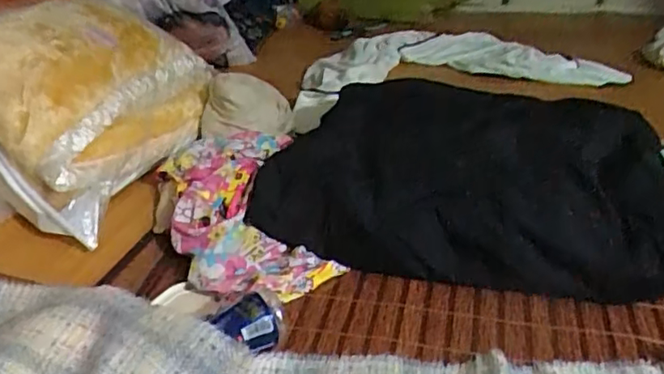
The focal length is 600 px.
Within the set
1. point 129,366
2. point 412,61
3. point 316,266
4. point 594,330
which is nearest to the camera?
point 129,366

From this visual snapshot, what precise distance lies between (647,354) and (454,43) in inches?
34.79

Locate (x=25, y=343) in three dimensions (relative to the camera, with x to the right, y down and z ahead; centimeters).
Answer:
(-30.2, 15.4, 59.1)

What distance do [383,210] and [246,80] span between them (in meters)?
0.375

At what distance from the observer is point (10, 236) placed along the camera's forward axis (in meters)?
0.795

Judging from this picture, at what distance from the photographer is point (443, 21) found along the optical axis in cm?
160.7

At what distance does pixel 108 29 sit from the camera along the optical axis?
38.34 inches

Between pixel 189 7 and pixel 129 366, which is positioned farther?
pixel 189 7

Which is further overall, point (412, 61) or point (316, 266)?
point (412, 61)

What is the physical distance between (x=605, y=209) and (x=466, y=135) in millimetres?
197

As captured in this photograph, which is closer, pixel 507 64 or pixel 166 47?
pixel 166 47

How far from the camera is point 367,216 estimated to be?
2.596ft

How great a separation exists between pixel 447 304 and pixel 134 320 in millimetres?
361

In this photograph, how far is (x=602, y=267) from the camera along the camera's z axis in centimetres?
73.2

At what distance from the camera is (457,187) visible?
0.770 m

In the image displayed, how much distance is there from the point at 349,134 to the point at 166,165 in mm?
273

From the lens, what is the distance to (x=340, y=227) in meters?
0.793

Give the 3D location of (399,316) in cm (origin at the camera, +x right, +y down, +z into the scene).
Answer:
(8.1, 15.5, 71.4)

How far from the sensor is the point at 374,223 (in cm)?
78.7

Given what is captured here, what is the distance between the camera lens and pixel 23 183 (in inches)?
31.83

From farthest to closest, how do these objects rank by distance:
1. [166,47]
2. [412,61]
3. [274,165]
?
[412,61] > [166,47] > [274,165]

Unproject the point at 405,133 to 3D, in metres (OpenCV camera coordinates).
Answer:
(0.101, -0.074, 0.824)

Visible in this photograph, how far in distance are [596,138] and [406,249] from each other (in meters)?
0.277
